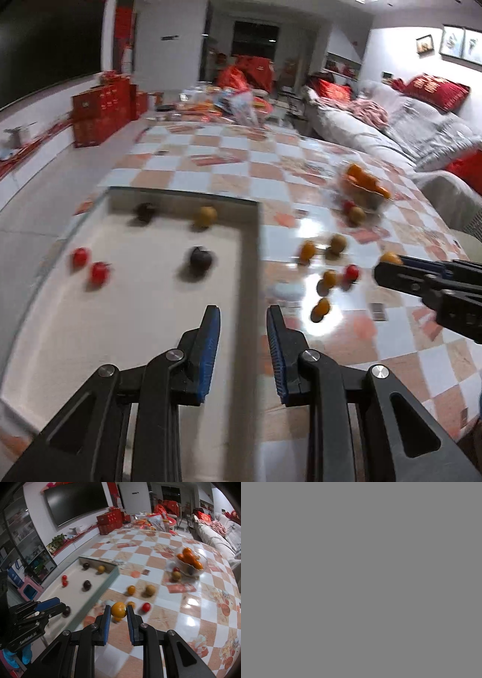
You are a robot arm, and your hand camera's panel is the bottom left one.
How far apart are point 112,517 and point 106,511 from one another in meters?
0.89

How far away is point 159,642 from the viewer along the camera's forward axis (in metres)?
0.06

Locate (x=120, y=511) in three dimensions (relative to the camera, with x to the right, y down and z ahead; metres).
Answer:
(0.063, -2.119, 2.041)

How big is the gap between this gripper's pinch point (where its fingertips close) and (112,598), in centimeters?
11.0

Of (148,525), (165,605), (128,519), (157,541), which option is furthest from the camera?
(128,519)

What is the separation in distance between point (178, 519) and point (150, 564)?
8.687 feet

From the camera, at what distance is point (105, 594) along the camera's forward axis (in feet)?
0.83

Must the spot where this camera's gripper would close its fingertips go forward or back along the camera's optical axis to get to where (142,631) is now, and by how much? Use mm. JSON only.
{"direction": "back", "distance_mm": 56}

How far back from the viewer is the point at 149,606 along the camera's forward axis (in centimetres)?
18.7

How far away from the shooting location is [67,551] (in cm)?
163.2

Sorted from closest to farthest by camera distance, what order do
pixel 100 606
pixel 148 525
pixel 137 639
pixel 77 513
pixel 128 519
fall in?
pixel 137 639, pixel 100 606, pixel 148 525, pixel 77 513, pixel 128 519

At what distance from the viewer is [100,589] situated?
232 mm

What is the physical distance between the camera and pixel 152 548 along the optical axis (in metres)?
0.35

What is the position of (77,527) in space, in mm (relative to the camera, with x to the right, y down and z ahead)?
(-925, -1312, 1684)

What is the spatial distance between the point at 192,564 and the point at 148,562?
152 millimetres

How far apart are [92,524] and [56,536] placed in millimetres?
1017

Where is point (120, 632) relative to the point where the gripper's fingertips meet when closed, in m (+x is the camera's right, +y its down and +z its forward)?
(0.003, 0.065, 0.049)

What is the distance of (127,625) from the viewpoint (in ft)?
0.61

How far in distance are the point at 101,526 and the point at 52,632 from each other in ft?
8.03

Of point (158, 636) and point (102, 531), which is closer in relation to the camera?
point (158, 636)

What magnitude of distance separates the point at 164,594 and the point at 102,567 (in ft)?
0.67

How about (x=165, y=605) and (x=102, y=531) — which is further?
(x=102, y=531)

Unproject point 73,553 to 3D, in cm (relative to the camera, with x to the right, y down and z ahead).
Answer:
(-98.7, -68.6, 178.2)

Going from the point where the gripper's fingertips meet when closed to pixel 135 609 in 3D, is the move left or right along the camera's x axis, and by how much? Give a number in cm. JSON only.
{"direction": "right", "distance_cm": 3.9}

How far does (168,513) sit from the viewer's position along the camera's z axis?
1602 millimetres

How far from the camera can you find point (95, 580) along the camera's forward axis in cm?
29.0

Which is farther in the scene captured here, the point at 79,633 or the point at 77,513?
the point at 77,513
